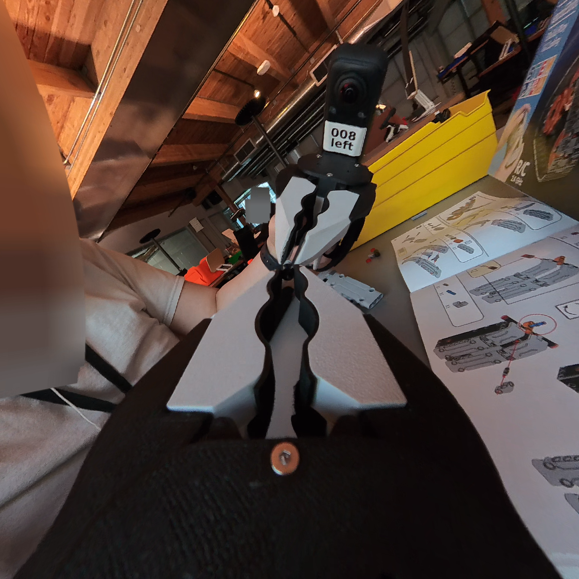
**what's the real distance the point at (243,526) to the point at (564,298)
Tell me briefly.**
Straight line: 193 millimeters.

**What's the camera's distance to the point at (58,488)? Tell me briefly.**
259 millimeters from the camera.

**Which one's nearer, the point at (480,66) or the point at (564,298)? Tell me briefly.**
The point at (564,298) is closest.

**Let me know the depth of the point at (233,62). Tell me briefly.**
Looks like 4428 millimeters.

